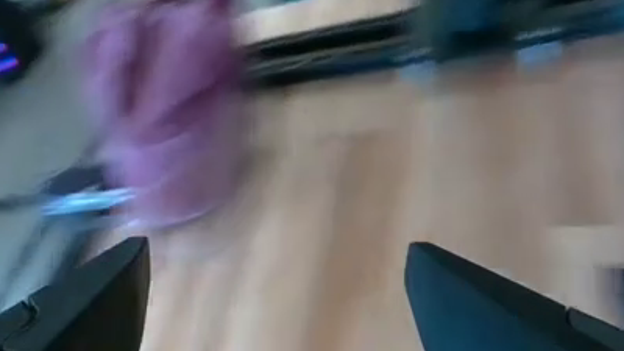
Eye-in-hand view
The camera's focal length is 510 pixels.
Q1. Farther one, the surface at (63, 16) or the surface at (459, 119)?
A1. surface at (63, 16)

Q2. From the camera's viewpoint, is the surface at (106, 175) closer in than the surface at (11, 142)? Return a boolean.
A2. True

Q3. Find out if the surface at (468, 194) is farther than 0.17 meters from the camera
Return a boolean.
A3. True

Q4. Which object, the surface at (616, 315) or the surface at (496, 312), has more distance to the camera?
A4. surface at (616, 315)

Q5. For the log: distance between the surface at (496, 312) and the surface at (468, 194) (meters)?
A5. 0.348

